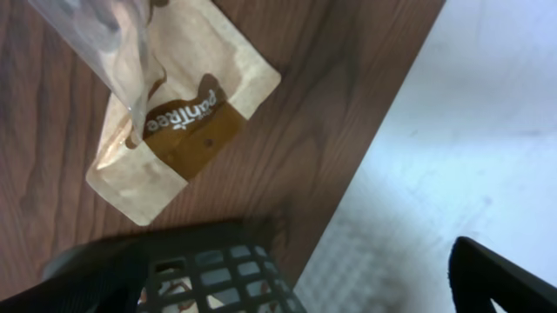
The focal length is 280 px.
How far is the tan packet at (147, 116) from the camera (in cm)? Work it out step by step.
Real size: about 14.1 cm
Edge pixels: (87, 180), (234, 27)
Apparent size = sqrt((234 - 87)^2 + (180 - 27)^2) = 212 px
Depth = focal length * real size / apparent size = 280 * 14.1 / 212 = 18.6 cm
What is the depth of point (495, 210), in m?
0.254
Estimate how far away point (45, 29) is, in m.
0.163
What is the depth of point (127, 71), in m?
0.134
